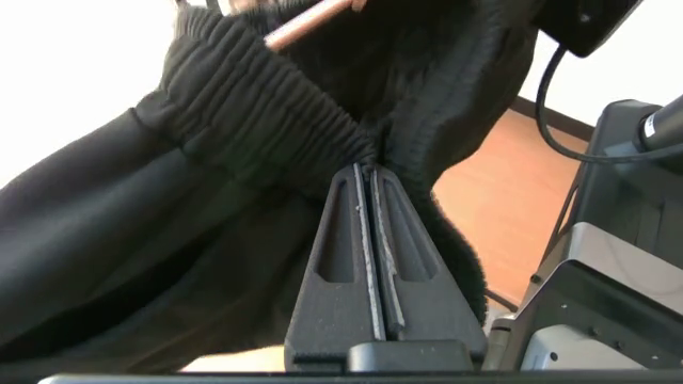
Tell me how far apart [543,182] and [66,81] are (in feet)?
5.861

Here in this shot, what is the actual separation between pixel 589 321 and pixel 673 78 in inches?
46.89

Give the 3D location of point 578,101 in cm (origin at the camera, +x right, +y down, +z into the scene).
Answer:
(91.4, -34.6, 130.9)

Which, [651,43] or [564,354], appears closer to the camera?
[564,354]

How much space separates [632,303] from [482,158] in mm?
1084

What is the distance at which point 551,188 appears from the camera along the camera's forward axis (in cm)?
136.2

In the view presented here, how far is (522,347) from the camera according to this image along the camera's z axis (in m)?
0.374

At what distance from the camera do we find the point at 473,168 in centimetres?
137.9

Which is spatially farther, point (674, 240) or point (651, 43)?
point (651, 43)

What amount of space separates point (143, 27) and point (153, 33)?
0.043 metres

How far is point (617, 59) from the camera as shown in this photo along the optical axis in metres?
1.129

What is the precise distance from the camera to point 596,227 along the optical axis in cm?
38.8

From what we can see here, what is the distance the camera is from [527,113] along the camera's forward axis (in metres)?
1.465

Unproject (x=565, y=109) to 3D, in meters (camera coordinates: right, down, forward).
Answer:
(0.894, -0.330, 1.361)

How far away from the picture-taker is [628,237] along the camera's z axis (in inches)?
15.11

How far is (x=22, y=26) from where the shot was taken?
3.378 ft

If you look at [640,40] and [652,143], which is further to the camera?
[640,40]

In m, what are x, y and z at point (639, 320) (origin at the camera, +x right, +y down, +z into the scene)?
(0.330, 0.141, 0.377)

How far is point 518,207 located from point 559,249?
1011 millimetres

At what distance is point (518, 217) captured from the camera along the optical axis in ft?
4.311

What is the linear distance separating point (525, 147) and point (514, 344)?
124.3cm
